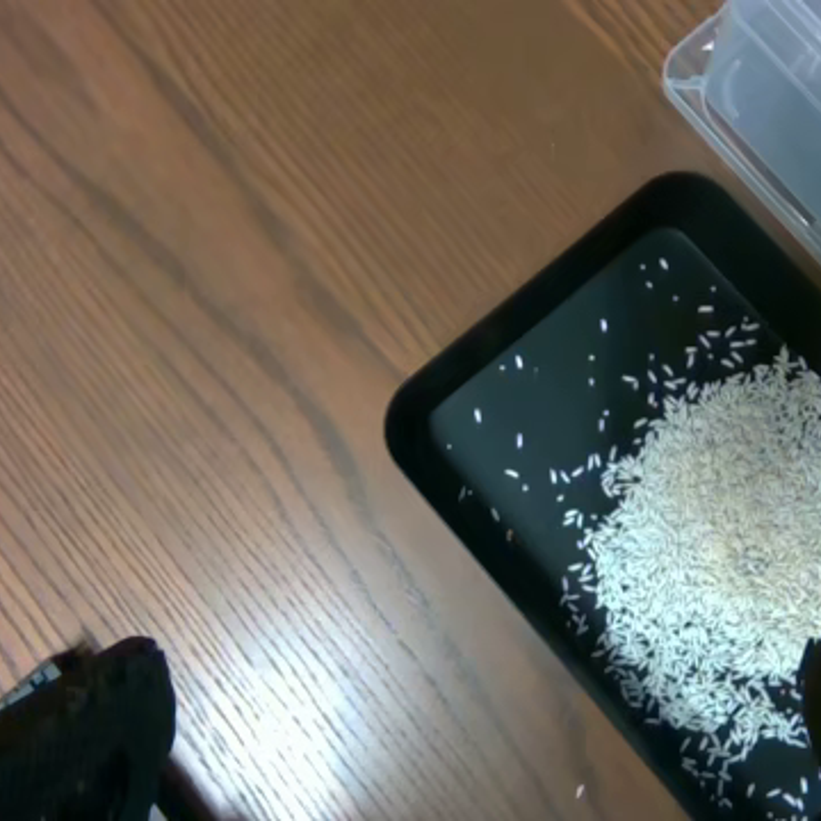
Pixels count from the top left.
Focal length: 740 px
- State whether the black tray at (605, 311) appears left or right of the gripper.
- right
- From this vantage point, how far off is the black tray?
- 35.5 centimetres
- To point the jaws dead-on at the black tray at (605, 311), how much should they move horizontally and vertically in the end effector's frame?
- right: 5.9 centimetres, then down: 4.1 centimetres
